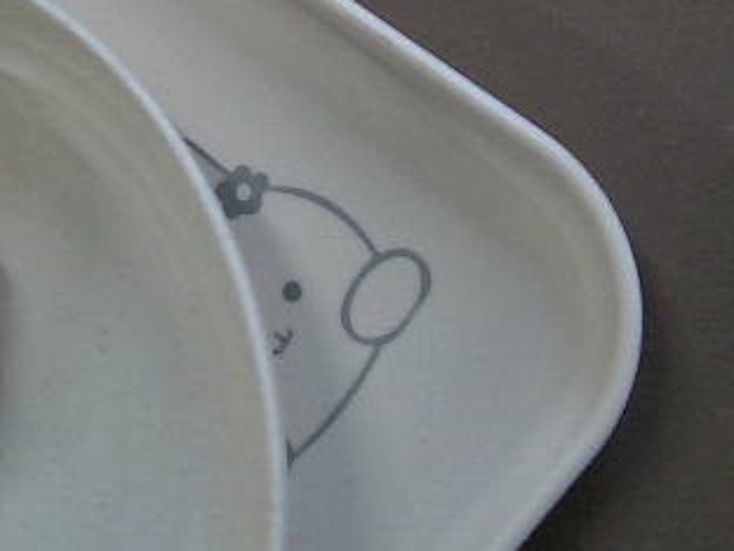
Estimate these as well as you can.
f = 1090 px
Could you estimate how far the spot at pixel (728,276) is from the camera? -> 6.8 in.
distance camera the spot at pixel (229,85) -> 7.8 in.
What's the 3D distance the spot at pixel (224,380) to the spot at pixel (229,85)? -> 2.1 in.
How far from the camera would you say the spot at pixel (224,380) is? -> 7.5 in.
Can you tell how far the spot at pixel (255,436) is from the camera? -> 7.3 in.
Camera-to-spot at pixel (509,366) range? -> 7.1 in.
Tell me if the spot at pixel (509,469) is nearer to the camera than 13 in. Answer yes or no. -> Yes.
Can you tell how far the spot at pixel (695,545) is from the camera? -> 6.9 in.
